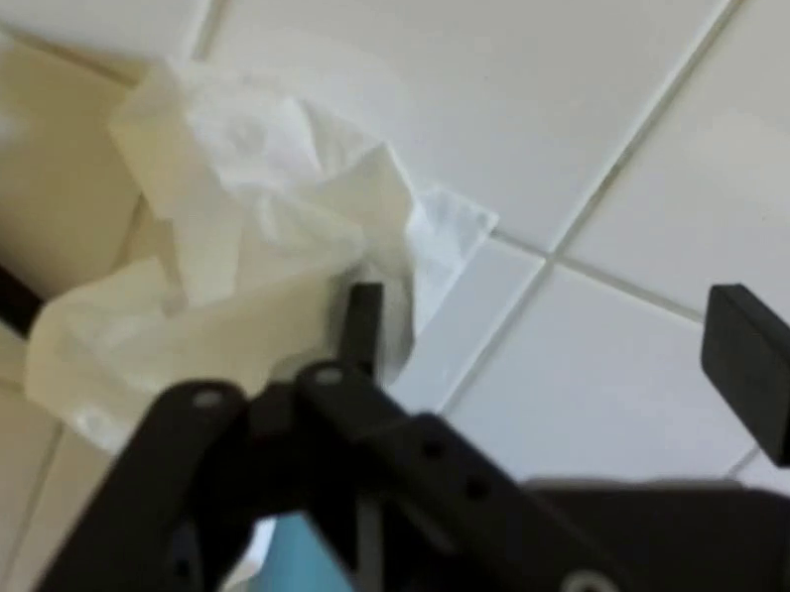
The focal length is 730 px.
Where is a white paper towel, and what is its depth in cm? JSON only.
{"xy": [298, 211], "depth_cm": 17.0}
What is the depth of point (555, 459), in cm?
25.9
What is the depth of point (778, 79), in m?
0.192
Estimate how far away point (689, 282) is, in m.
0.223
